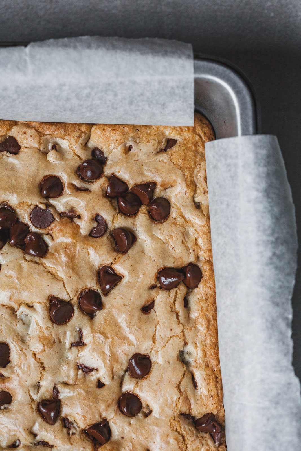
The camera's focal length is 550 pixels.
How far is the chocolate chip located at (108, 278) from where the picture was taken? Tell me briefly.
About 20.5 cm from the camera.
Can you tell how far the spot at pixel (145, 343) is from the camera? Answer in a sentence.
It's about 20.6 cm away.
How much is the distance from the chocolate chip located at (108, 278) to the spot at pixel (145, 343)? Answer in a sentence.
That's roughly 2.8 cm.
Tell me if the spot at pixel (17, 169) is beyond 9 cm from the camera. (Y/N)
Y
Please tell me the depth of the spot at pixel (20, 194) as seen from the camera. Answer in a sentence.
It's 20.6 cm away.
Work out how far the spot at pixel (245, 253) is from the camera's viewpoint. Answer in a sentence.
I'd estimate 19.9 cm.
